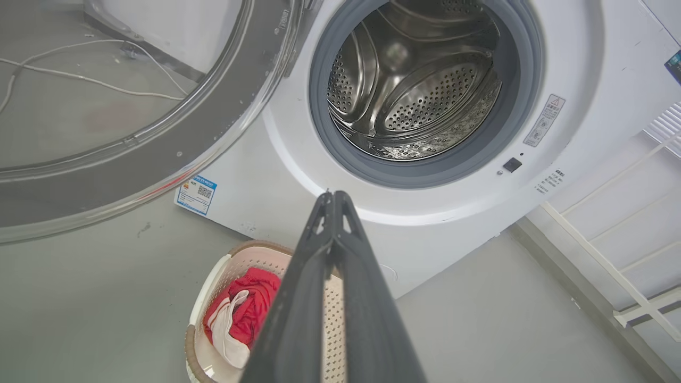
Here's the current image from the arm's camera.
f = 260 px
Q1. whether the surface at (536,316) is farther from the viewer than the surface at (513,237)
True or false?
A1. false

Q2. Need the closer of the surface at (194,275) and the surface at (442,353) to the camera.
A2. the surface at (194,275)

Q3. Give me the depth of the surface at (246,268). Roughly is fine.
A3. 508 millimetres

Q4. As seen in the photo, which lies farther from the camera: the surface at (536,316) or the surface at (530,138)?
A4. the surface at (536,316)

Q5. Taking depth into account, what's the distance between the surface at (536,316) and the surface at (513,237)? Roughly is fine.
A5. 545 millimetres

